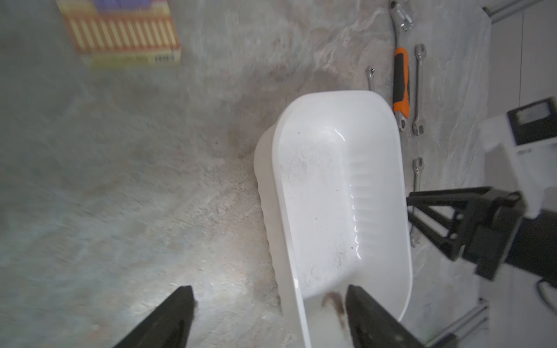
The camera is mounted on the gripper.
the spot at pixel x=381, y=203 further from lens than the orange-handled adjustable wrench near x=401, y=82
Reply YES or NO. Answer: NO
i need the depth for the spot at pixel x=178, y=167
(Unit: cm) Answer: 16.6 cm
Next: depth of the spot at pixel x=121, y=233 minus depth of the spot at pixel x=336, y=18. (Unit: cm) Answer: -9.0 cm
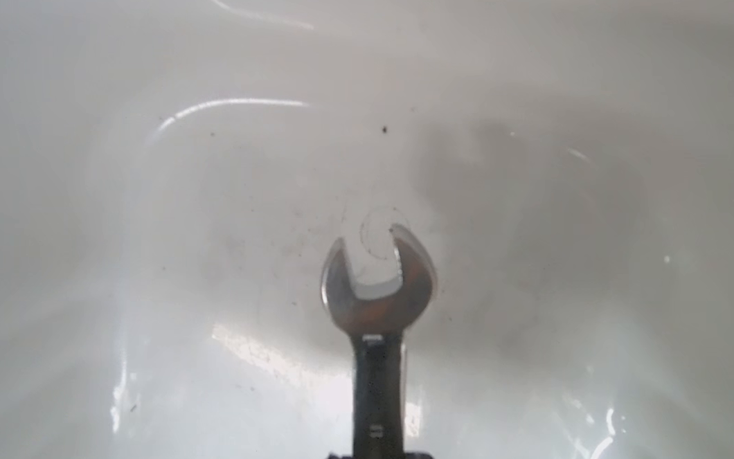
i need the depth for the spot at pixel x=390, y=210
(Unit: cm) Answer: 11.0 cm
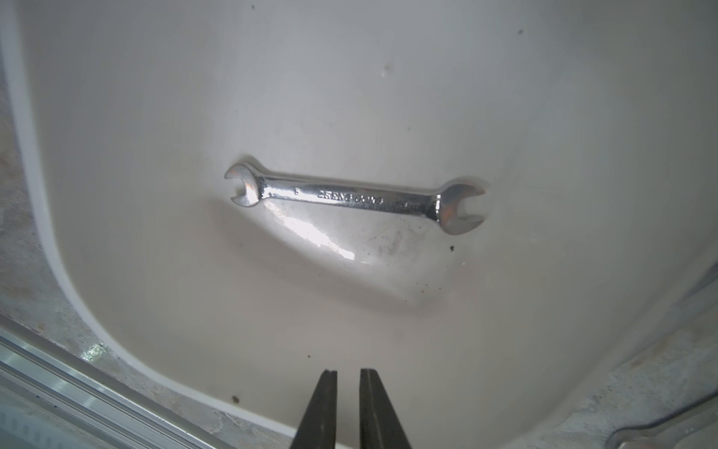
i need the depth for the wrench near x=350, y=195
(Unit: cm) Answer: 11.9 cm
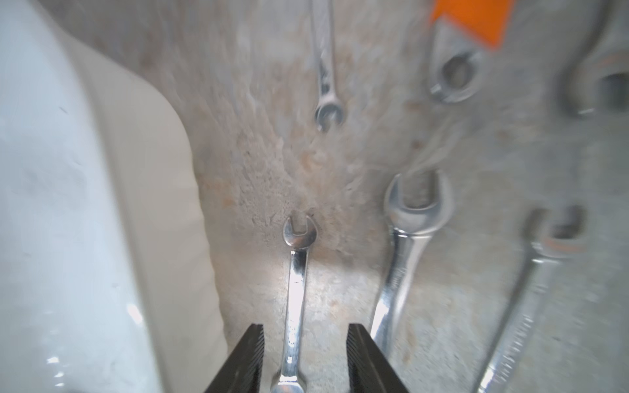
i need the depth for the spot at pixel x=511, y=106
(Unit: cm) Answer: 10.4 cm
